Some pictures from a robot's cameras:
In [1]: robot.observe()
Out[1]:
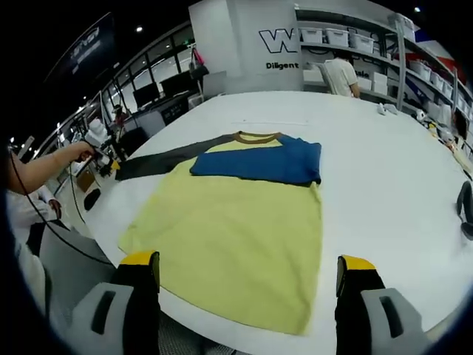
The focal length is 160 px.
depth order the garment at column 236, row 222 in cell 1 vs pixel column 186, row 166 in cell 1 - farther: Pixel column 186, row 166 in cell 1
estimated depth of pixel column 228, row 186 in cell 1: 0.306 m
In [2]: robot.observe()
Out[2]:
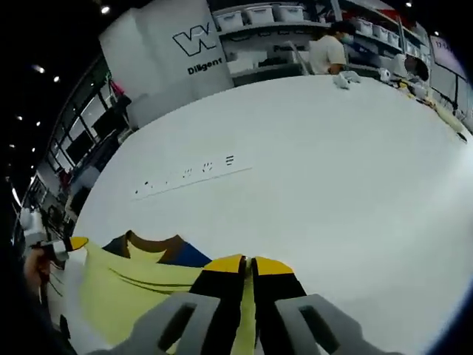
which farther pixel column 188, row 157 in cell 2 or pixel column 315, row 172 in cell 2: Pixel column 188, row 157 in cell 2
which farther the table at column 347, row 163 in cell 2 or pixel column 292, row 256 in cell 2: The table at column 347, row 163 in cell 2
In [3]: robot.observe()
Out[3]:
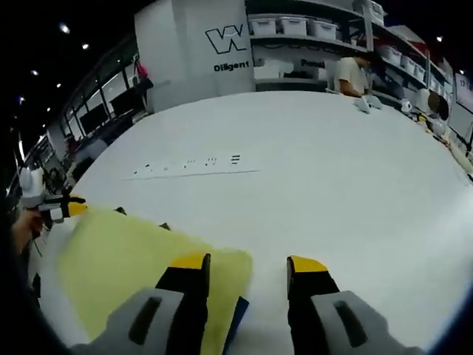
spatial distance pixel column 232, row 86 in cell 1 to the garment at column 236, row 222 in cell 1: 2.444 m
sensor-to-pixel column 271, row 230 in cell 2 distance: 0.169 m
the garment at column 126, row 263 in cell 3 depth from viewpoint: 0.137 m
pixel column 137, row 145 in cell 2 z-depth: 0.538 m
